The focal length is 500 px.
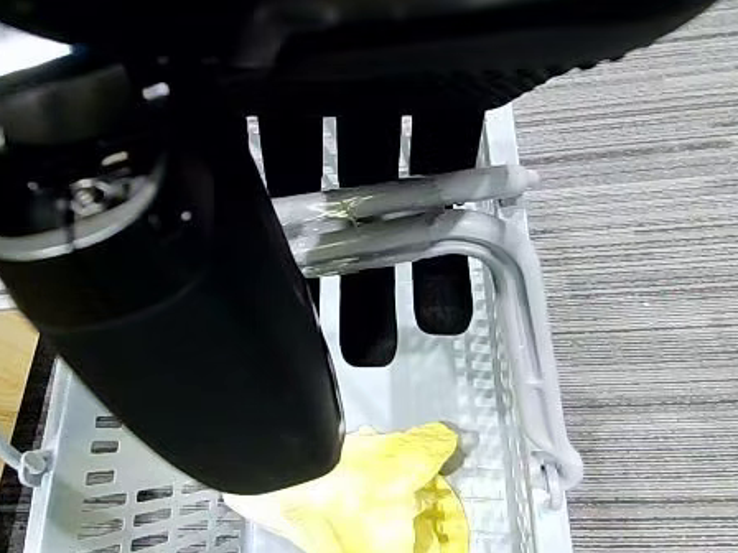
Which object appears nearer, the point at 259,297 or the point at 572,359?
the point at 259,297

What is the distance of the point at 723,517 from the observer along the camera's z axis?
1.721ft

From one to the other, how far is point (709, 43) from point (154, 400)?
1001 millimetres

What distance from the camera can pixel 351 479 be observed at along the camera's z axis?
0.352 metres

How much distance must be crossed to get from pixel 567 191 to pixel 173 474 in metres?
0.612

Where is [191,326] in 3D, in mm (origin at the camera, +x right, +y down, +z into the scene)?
(-22, 6, 60)

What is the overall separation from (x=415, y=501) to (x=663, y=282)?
18.08 inches

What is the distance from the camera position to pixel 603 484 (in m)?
0.547

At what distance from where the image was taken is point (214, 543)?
367 millimetres

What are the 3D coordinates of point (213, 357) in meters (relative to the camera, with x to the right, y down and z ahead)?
(-0.021, 0.011, 0.065)

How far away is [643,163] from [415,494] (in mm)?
594

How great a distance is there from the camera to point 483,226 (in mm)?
109

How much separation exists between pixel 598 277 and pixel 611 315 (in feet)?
0.171

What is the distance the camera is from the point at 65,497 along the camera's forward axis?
26.2cm

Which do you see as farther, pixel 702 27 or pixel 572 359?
pixel 702 27

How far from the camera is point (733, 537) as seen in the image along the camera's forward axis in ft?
1.693

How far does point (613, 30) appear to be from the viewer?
0.173 ft

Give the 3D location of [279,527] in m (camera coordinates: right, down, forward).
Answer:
(-0.061, 0.168, 0.332)

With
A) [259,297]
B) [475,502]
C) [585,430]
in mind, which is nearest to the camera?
[259,297]

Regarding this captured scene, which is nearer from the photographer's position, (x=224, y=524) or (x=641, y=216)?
(x=224, y=524)

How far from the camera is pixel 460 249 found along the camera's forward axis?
113 mm

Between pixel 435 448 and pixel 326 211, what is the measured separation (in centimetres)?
30.1

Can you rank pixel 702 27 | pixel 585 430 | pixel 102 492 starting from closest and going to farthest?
pixel 102 492 < pixel 585 430 < pixel 702 27
